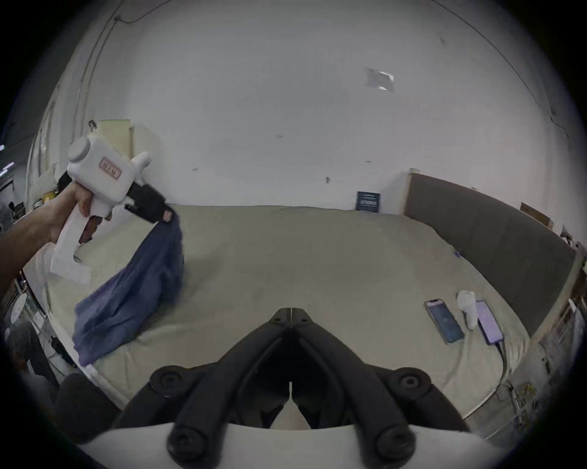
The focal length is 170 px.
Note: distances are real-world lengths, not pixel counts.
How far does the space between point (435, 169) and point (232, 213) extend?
152.3cm

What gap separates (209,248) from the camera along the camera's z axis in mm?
588

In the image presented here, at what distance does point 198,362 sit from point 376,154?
1.334 meters

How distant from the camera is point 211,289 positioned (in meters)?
0.402

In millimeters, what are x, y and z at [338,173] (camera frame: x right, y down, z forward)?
(300, -414, 1097)

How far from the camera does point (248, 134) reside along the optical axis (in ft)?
3.318

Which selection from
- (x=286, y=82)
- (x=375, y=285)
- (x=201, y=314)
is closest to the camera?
(x=201, y=314)

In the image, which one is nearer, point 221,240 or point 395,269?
point 395,269

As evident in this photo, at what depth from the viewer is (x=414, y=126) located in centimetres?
89.4

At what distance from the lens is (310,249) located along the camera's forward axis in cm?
61.4

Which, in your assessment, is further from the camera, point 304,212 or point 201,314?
point 304,212

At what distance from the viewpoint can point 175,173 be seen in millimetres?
1131

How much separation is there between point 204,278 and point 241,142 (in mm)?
964

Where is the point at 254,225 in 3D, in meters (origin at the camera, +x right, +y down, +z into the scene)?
(-0.187, -0.046, 0.816)

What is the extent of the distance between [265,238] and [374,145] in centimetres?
95.3

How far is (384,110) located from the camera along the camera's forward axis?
88.2 cm

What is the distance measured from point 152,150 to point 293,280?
62.27 inches

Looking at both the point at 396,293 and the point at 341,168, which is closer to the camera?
the point at 396,293

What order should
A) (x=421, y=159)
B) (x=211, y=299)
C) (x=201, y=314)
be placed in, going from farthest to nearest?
(x=421, y=159), (x=211, y=299), (x=201, y=314)

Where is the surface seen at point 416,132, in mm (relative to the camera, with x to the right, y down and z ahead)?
(898, -748, 911)

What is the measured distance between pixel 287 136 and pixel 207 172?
634 mm

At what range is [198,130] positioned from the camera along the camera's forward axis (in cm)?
99.5

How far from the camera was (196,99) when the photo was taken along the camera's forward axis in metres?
0.888
